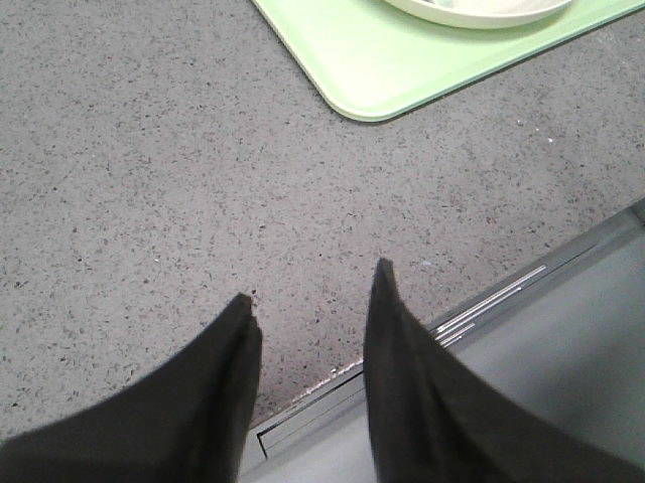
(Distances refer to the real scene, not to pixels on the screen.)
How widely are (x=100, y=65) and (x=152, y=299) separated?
18.2 cm

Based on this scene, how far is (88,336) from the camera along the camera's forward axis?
26.2cm

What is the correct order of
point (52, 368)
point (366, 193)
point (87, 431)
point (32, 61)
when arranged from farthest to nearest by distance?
1. point (32, 61)
2. point (366, 193)
3. point (52, 368)
4. point (87, 431)

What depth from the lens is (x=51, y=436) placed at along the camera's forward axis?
63 millimetres

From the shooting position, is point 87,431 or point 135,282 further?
point 135,282

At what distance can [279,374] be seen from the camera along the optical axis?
0.261m

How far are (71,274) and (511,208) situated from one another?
0.268 m

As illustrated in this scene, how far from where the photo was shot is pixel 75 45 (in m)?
0.359

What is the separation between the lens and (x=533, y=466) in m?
0.061

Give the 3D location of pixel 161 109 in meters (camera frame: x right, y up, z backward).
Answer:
(-0.110, 0.075, -0.338)

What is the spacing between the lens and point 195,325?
0.270 metres

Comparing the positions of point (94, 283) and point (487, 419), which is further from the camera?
point (94, 283)

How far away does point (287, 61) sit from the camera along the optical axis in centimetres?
36.6

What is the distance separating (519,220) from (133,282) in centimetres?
23.7

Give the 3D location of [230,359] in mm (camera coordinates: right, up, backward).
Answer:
(-17, -26, -92)

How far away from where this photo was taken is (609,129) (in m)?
0.358

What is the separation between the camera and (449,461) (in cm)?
7.2

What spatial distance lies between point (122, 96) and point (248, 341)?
0.285 meters

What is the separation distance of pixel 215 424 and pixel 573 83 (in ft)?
1.267

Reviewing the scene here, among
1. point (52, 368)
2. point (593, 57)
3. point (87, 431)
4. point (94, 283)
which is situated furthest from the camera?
point (593, 57)

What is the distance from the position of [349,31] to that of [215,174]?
160 millimetres

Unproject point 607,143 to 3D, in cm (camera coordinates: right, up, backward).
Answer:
(20.0, 5.4, -35.2)
